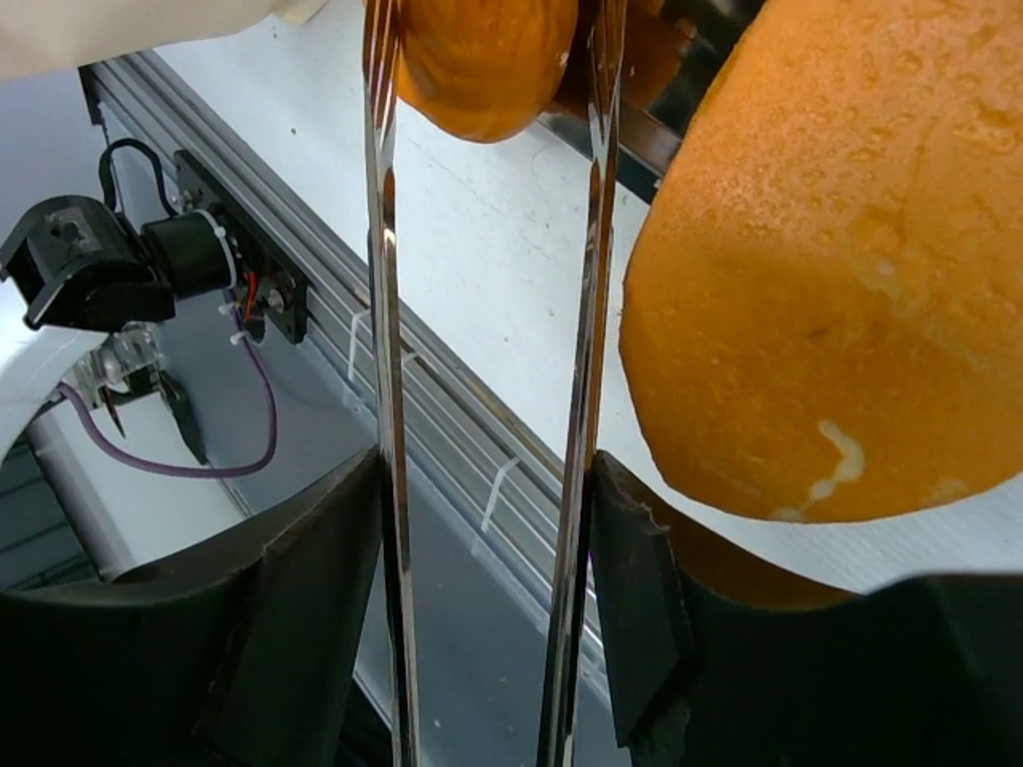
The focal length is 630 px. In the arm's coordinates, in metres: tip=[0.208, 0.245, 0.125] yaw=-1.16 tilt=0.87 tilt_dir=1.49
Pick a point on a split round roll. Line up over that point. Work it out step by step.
Split round roll: pixel (822, 320)
Where the gripper would land: (728, 331)
Gap right in the picture ≈ 0.052 m
Gap up in the picture ≈ 0.040 m
Picture right, in the arm's axes = (cos(yaw), sin(yaw)) = (cos(-1.16), sin(-1.16)) = (0.399, -0.917)
Picture up, in the arm's axes = (-sin(yaw), cos(yaw)) = (0.917, 0.399)
Move = gap right × picture right + gap up × picture up = 0.052 × (0.399, -0.917) + 0.040 × (0.917, 0.399) = (0.057, -0.032) m
Target = tip + move = (0.208, 0.245) + (0.057, -0.032) = (0.265, 0.213) m
Length of the move = √(0.057² + (-0.032)²) = 0.065 m
Lined up before the move (within 0.02 m)? 0.065 ≥ 0.02, so no
